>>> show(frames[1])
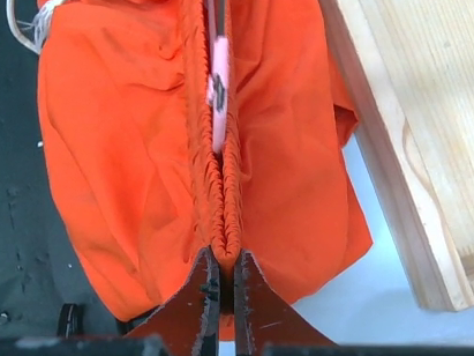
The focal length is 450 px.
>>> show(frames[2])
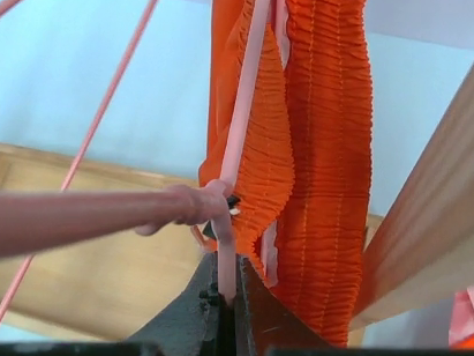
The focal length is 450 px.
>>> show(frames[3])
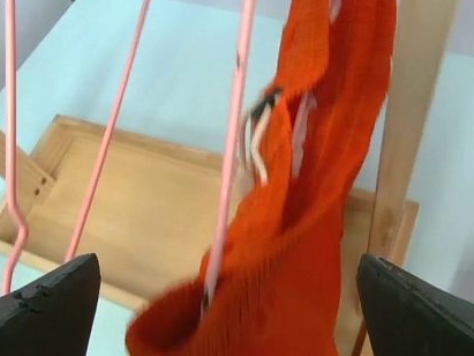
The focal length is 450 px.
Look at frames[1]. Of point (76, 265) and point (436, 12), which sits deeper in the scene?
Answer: point (436, 12)
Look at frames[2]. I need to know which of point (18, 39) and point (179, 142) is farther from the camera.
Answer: point (18, 39)
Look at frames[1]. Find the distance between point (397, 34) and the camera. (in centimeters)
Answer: 37.1
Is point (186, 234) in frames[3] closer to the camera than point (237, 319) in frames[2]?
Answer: No
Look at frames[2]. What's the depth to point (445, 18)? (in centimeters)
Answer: 62.8
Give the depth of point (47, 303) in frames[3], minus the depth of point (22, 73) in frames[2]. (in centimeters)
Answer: -67.0
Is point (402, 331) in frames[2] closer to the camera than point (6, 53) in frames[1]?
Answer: No
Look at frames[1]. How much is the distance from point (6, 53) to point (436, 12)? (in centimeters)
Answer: 34.5
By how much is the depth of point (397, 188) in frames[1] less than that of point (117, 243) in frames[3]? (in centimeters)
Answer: 34.6
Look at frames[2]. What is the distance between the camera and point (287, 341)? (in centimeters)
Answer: 7.8
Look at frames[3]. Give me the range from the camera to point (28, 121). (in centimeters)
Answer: 82.7
